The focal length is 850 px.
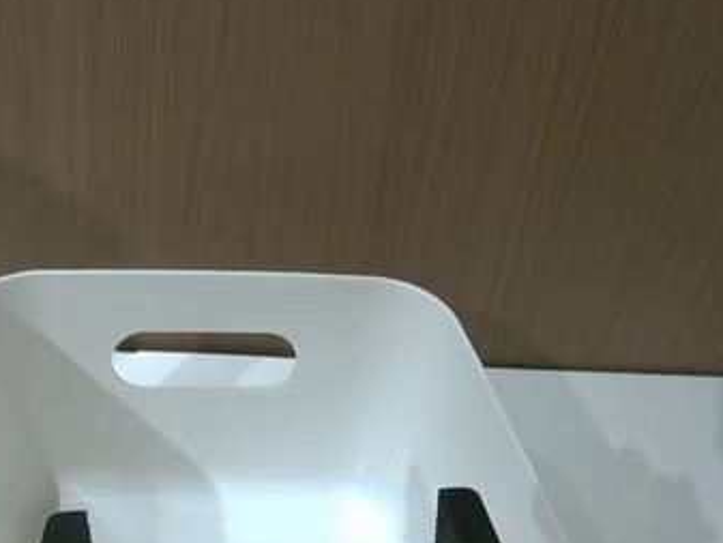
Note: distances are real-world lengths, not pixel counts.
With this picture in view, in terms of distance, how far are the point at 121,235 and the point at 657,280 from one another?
0.981 ft

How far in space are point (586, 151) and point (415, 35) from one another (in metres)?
0.11

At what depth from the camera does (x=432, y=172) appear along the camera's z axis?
0.44 m

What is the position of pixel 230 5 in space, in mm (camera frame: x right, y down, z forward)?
(-60, -121, 379)

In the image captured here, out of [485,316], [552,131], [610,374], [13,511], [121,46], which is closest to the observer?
[13,511]

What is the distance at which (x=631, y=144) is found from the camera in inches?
17.67

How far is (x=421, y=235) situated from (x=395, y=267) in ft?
0.08

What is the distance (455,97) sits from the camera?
0.42 m

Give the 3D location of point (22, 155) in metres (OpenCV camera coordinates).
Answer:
(-0.169, -0.058, 0.404)

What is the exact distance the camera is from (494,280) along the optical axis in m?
0.48

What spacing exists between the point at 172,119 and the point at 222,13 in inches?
2.27

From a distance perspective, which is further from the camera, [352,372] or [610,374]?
[610,374]

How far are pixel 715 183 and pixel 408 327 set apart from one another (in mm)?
207

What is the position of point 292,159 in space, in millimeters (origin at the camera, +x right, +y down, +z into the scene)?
(-35, -57, 427)

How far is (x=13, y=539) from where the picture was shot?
340 millimetres

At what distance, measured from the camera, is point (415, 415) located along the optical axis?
0.37 metres

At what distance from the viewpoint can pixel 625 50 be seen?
419mm

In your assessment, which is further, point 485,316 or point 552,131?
point 485,316

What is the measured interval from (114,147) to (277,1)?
0.11m

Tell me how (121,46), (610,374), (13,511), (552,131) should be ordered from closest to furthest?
(13,511) < (121,46) < (552,131) < (610,374)

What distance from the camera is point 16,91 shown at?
385mm

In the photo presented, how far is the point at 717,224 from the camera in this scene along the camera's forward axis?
48.4 centimetres
